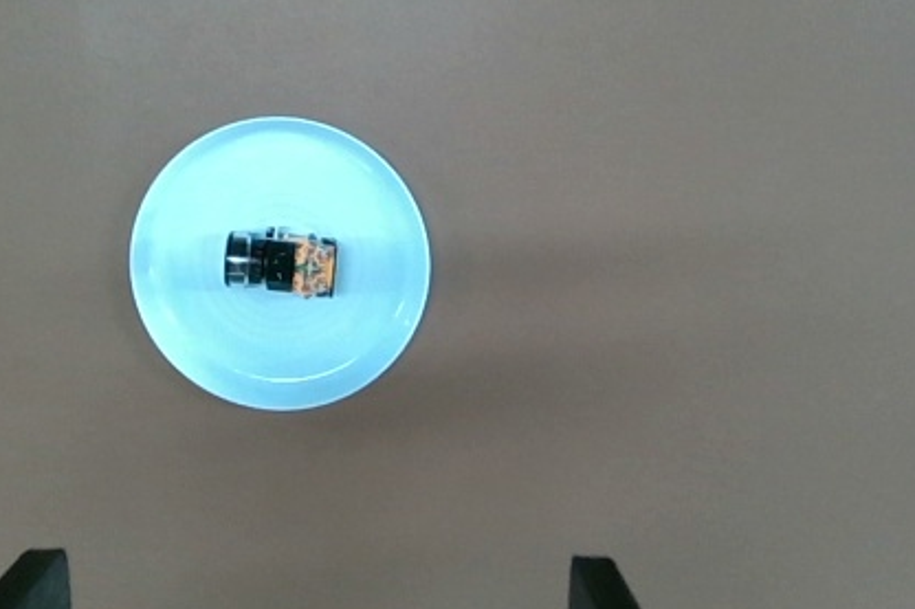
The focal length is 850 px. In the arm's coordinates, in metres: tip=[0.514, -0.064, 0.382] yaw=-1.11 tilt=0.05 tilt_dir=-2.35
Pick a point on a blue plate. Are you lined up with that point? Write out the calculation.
Blue plate: at (262, 350)
Where the gripper would land: (350, 264)
Offset right in the image ≈ -0.058 m
Offset up in the image ≈ -0.055 m
Image right, in the arm's axes = (cos(yaw), sin(yaw)) = (cos(-1.11), sin(-1.11)) = (0.445, -0.896)
Image up, in the arm's axes = (-sin(yaw), cos(yaw)) = (0.896, 0.445)
Move = offset right · image right + offset up · image up = -0.058 · (0.445, -0.896) + (-0.055) · (0.896, 0.445) = (-0.075, 0.027) m
Goal = tip + move = (0.514, -0.064) + (-0.075, 0.027) = (0.439, -0.037) m
Distance to move = √((-0.075)² + 0.027²) = 0.080 m
Lined up (within 0.02 m)? 0.080 ≥ 0.02, so no
